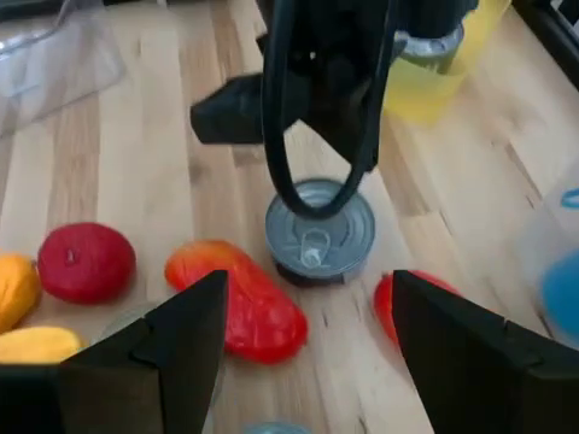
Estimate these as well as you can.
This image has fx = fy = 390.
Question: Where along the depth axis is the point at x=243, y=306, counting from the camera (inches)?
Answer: The camera is separated from the point at x=243, y=306 by 10.3 inches.

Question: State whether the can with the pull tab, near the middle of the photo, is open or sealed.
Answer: Sealed

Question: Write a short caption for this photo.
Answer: Robot gripper above cans and toy-like produce

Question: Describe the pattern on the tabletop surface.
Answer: Light and darker wood-grain strips

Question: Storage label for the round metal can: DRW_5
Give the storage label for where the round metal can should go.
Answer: The round metal can should go to DRW_5.

